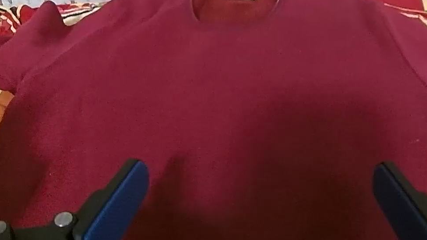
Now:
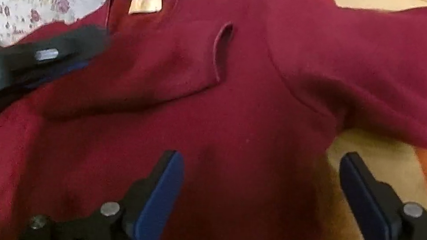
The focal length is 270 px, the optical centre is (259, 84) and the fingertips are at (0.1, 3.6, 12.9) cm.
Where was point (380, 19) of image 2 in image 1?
out of view
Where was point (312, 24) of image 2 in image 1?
out of view
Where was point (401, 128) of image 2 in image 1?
out of view
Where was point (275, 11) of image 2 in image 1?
[395, 28]
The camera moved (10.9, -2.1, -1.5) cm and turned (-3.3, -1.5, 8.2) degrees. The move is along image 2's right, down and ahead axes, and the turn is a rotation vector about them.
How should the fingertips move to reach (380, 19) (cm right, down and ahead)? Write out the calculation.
In image 1: out of view, so can't triangulate
Depth by eye ≈ 20.7 cm
Right of the camera ≈ 10.3 cm
Down from the camera ≈ -5.5 cm
From the fingertips = (right, down, depth) - fingertips = (10.3, -5.5, 20.7) - (0.1, 3.6, 12.9) = (10.2, -9.1, 7.8) cm
Between the fingers? no
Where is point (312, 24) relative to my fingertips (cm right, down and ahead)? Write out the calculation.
In image 1: out of view, so can't triangulate
Depth by eye ≈ 21.8 cm
Right of the camera ≈ 4.4 cm
Down from the camera ≈ -5.0 cm
From the fingertips = (right, down, depth) - fingertips = (4.4, -5.0, 21.8) - (0.1, 3.6, 12.9) = (4.3, -8.6, 8.9) cm
Between the fingers? no
